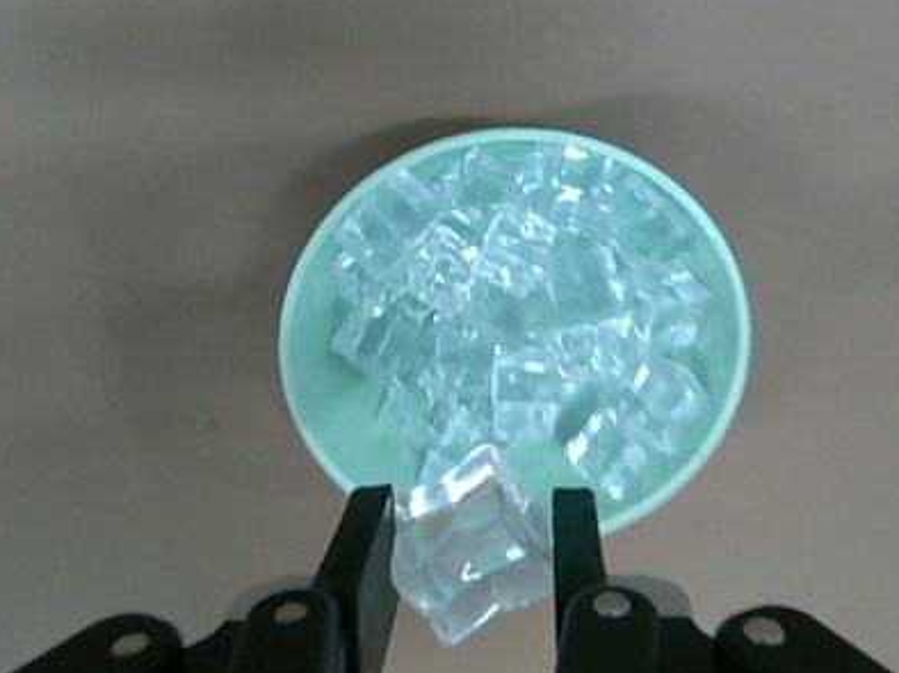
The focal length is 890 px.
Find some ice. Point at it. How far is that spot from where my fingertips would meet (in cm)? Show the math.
Where the fingertips would meet: pixel (471, 535), depth ≈ 16.4 cm
Ice: pixel (471, 546), depth ≈ 16.2 cm
Forward = object depth − fingertip depth = 16.2 − 16.4 = -0.2 cm
Right of the fingertips ≈ 0.0 cm
Down from the fingertips ≈ 0.1 cm
Straight-line distance = √(forward² + right² + down²) = √((-0.2)² + 0.0² + 0.1²) = 0.2 cm
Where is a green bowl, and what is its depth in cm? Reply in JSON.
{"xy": [329, 398], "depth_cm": 26.0}
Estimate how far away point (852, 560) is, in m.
0.346
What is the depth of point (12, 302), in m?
0.292
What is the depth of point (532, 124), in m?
0.282
